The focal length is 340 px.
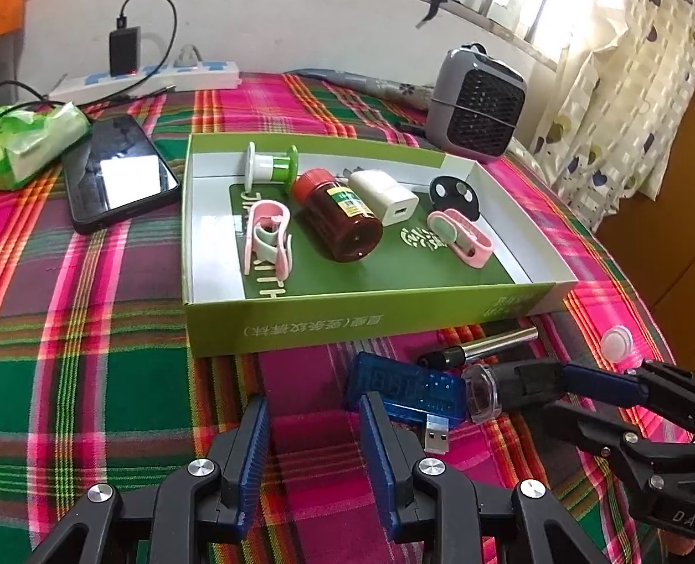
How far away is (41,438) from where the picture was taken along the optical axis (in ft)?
0.272

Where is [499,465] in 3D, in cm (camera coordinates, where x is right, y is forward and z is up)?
(7.5, 13.4, -8.4)

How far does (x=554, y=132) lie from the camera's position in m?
0.544

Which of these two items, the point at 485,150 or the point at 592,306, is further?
the point at 485,150

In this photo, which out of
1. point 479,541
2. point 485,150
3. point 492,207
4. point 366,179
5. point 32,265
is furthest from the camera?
point 485,150

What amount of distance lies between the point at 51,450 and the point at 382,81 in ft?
1.836

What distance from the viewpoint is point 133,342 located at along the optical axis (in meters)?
0.125

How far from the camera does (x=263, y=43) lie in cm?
43.9

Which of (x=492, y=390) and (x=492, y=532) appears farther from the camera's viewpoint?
(x=492, y=390)

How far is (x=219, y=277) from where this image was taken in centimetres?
16.0

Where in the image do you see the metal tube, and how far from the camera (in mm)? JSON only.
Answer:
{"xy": [484, 345], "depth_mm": 157}

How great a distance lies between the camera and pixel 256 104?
34.5 cm

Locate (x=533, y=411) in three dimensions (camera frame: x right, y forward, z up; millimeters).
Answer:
(106, 161, -69)

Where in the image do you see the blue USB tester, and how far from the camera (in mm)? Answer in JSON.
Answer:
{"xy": [403, 389], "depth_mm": 133}

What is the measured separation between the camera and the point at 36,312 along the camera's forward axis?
4.56 inches

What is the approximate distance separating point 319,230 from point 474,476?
0.148m

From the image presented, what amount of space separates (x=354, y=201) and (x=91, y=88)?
381 millimetres

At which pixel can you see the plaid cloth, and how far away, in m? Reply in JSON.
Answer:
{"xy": [36, 353], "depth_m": 0.104}

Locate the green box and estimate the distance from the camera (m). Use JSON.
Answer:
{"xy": [367, 320], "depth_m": 0.146}

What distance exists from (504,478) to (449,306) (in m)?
0.089

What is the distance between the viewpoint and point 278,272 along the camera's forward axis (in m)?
0.166
